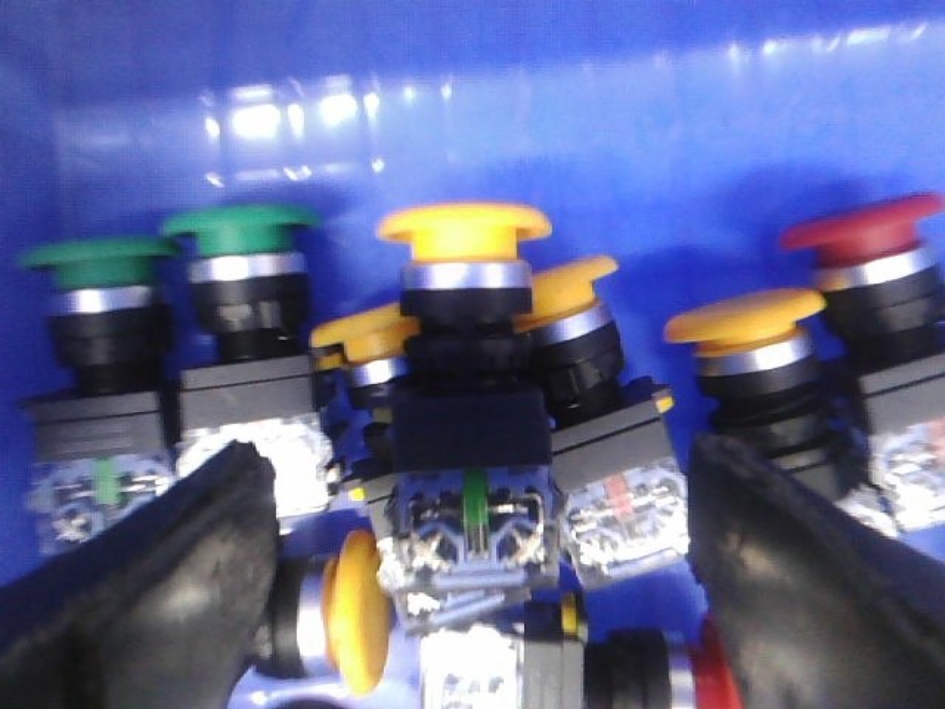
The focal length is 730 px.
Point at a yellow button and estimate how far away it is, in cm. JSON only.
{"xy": [454, 229], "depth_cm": 14.6}
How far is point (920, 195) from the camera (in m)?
0.17
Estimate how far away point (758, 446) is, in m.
0.17
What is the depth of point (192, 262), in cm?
17.3
